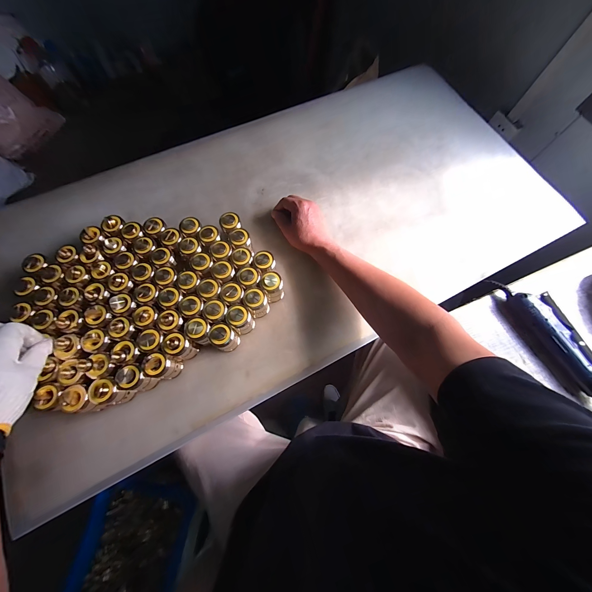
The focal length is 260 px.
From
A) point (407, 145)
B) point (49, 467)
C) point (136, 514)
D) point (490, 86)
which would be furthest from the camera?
point (490, 86)

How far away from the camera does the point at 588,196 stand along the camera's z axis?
25.27 inches

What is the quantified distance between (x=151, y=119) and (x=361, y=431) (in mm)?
1758

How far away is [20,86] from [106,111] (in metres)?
0.61

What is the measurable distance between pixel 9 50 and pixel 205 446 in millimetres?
2268

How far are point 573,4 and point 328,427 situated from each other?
40.49 inches

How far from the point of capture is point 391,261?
51.5 cm

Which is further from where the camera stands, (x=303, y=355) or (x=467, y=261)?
(x=467, y=261)

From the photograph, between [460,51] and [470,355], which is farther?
[460,51]

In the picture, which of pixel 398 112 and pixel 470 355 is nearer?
pixel 470 355

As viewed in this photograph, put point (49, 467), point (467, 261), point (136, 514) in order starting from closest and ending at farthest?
point (49, 467) → point (467, 261) → point (136, 514)

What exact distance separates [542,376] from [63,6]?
274.2 centimetres

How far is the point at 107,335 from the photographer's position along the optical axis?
0.40m

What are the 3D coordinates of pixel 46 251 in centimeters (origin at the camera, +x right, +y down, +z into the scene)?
(-48.2, -8.6, 49.3)

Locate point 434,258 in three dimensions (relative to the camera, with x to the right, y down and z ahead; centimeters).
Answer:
(28.4, -7.7, 52.2)

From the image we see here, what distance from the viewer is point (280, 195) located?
564 mm

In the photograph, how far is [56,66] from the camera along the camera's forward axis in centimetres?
151.8

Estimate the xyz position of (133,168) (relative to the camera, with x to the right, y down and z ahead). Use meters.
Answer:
(-0.372, -0.293, 0.586)

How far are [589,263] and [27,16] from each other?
2.79m

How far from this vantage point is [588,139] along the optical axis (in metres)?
0.59

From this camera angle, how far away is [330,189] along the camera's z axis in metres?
0.57

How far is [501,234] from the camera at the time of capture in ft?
1.79

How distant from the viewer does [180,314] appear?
16.34 inches
